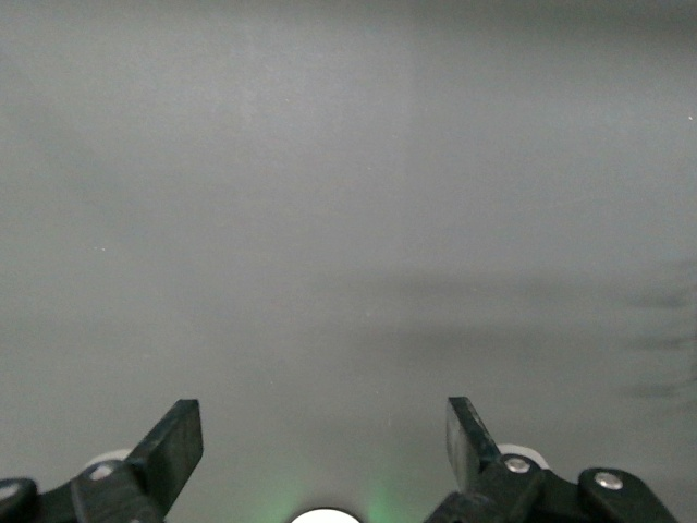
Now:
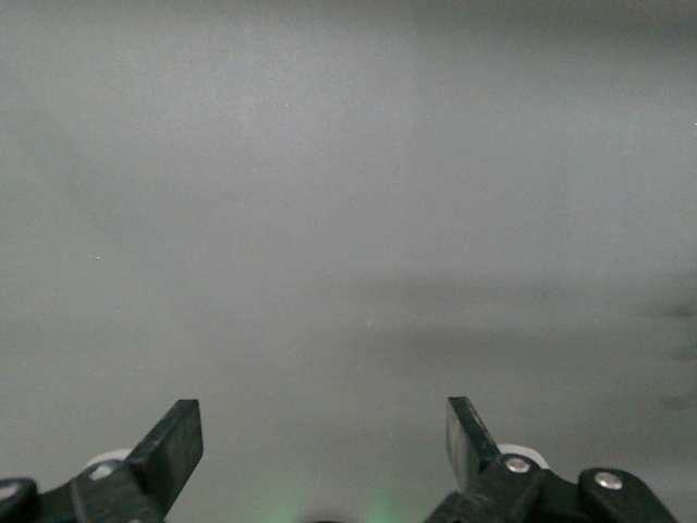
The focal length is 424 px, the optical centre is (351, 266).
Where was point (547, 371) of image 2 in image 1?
[543, 361]
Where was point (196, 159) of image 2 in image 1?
[198, 153]
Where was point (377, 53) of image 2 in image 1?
[375, 48]
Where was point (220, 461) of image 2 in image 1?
[222, 450]
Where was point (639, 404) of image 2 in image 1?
[634, 394]
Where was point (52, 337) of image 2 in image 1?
[58, 327]
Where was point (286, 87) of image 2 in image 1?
[287, 82]
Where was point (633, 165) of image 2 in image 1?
[627, 158]
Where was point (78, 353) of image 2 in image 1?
[83, 343]
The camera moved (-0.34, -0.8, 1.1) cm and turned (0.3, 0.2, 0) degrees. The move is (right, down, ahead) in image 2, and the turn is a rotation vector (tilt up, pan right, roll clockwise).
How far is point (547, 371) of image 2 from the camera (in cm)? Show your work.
Same point in image 1: (543, 361)
Lens distortion: small
With the camera's turn undone = (543, 361) rotated by (-0.3, -0.2, 0) degrees = (541, 363)
Parallax in y = 363 - 371 = -8 px, too small to triangulate
Estimated depth: about 61.8 cm
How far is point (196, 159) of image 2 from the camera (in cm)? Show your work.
Same point in image 1: (198, 153)
Lens distortion: small
With the camera's turn undone = (198, 153) rotated by (-0.3, -0.2, 0) degrees = (197, 155)
Parallax in y = 155 - 159 = -4 px, too small to triangulate
Estimated depth: about 55.2 cm
